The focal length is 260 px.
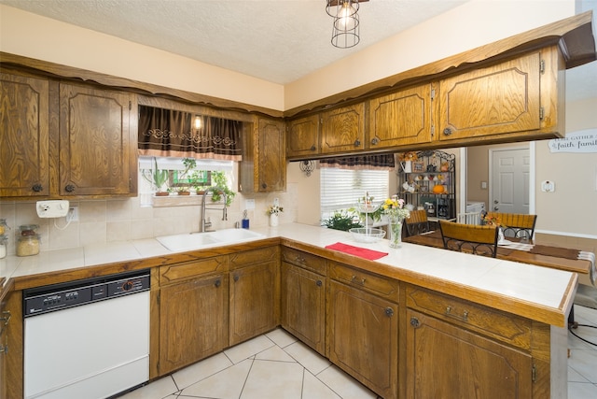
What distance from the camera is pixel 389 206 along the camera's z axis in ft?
6.70

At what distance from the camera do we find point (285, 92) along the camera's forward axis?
3.22 meters

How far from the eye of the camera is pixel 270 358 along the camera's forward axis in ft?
7.36

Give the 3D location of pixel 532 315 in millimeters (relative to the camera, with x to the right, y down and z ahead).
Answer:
(968, 479, 1092)

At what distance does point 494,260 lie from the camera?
67.3 inches

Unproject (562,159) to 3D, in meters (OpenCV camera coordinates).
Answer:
(3.75, -0.57, 3.75)

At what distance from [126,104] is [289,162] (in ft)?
5.61

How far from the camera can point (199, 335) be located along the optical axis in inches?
83.6

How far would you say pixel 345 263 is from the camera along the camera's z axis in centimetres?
193

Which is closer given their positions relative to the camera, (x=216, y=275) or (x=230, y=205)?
(x=216, y=275)

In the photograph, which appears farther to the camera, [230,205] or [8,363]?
[230,205]

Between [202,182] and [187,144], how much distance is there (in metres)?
0.43

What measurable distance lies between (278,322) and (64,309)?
1.68 meters

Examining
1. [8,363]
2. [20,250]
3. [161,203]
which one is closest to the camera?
[8,363]

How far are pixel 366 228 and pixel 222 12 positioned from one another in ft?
6.47

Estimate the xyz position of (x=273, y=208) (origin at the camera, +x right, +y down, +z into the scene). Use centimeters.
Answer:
(-30, 11, 317)

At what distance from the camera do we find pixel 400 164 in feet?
17.5

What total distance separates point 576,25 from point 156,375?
324 centimetres

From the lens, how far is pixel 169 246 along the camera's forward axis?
214 centimetres

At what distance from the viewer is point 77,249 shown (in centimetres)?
204

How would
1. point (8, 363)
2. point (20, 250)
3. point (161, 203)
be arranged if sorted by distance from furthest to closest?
point (161, 203) > point (20, 250) > point (8, 363)

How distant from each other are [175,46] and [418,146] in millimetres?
2193

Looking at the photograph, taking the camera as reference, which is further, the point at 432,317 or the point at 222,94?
the point at 222,94
